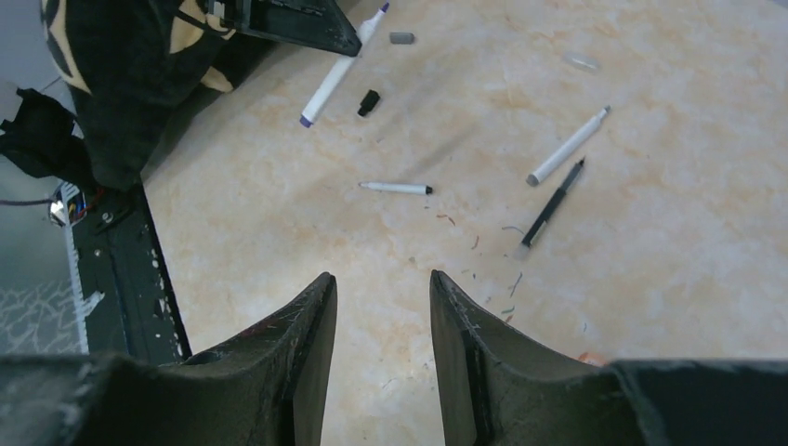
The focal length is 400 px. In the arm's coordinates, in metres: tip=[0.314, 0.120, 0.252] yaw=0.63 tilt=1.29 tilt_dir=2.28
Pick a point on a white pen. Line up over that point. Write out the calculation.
White pen: pixel (313, 109)
Spot straight below the gripper: (459, 352)
Error right in the picture ~ -0.084 m
Error up in the picture ~ 0.165 m
Picture right, in the arm's axes = (cos(yaw), sin(yaw)) = (cos(0.63), sin(0.63)) = (0.808, 0.589)
Picture up, in the arm's axes = (-sin(yaw), cos(yaw)) = (-0.589, 0.808)
Move = error right * picture right + error up * picture up = -0.084 * (0.808, 0.589) + 0.165 * (-0.589, 0.808) = (-0.165, 0.084) m
New position = tip + move = (0.314, 0.120) + (-0.165, 0.084) = (0.149, 0.204) m
Distance to move = sqrt((-0.165)**2 + 0.084**2) = 0.185 m
Lined up to begin with (within 0.02 m)? 0.185 >= 0.02, so no
